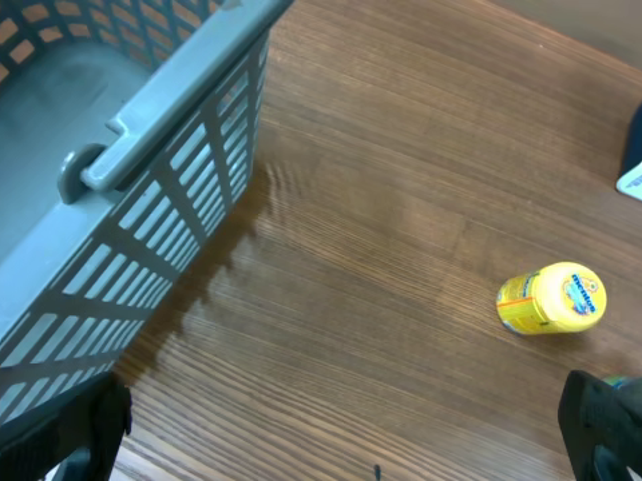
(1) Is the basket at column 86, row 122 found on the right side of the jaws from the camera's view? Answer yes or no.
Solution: No.
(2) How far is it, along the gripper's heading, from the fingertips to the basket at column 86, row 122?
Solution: 33.5 cm.
